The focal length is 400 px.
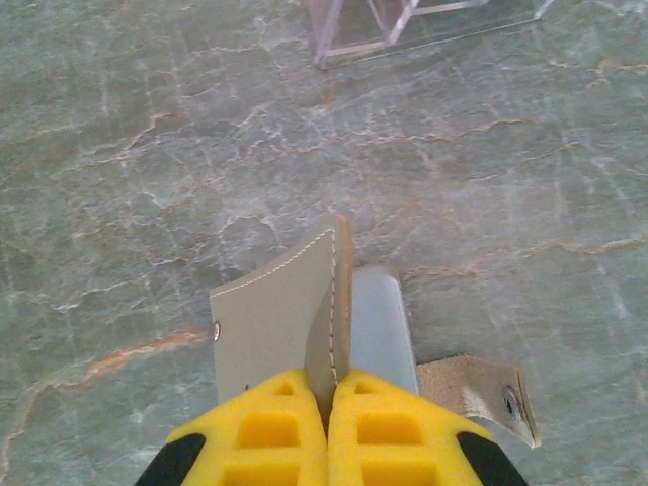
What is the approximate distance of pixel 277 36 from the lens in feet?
0.569

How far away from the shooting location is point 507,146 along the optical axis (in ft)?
0.509

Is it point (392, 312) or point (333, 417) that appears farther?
point (392, 312)

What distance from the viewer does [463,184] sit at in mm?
155

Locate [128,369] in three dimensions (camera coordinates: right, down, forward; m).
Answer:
(-0.082, 0.053, 0.162)

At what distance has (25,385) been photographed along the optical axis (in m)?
0.167

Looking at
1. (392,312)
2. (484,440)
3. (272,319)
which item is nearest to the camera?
(484,440)

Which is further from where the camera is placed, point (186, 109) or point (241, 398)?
point (186, 109)

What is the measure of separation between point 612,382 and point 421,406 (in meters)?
0.110

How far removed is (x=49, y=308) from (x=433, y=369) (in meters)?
0.163

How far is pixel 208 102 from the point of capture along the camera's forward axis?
17.3 centimetres

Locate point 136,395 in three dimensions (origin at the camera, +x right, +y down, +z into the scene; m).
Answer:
(-0.078, 0.064, 0.160)

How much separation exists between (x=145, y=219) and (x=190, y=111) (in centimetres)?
5.1

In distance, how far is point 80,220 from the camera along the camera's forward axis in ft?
0.569

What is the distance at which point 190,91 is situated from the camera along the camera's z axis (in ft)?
0.574

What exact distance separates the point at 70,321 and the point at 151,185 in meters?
0.067

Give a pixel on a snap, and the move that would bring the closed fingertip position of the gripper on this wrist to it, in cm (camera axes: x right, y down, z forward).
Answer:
(486, 397), offset (5.6, 2.1, 4.7)

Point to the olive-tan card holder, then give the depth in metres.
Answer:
[268,324], 0.122 metres

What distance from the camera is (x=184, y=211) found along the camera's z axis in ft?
0.551
